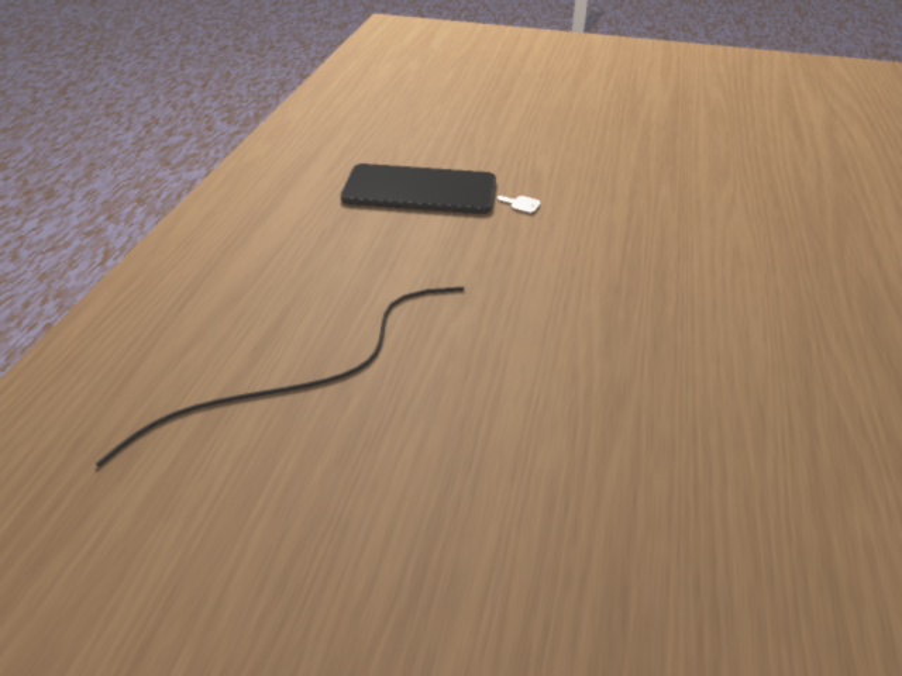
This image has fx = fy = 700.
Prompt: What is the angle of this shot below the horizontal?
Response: 42°.

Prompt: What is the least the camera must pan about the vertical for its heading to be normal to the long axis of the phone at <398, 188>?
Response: 7°.

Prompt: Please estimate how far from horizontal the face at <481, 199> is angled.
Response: 1°.

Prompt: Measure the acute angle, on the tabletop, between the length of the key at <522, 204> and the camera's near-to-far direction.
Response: 64°.

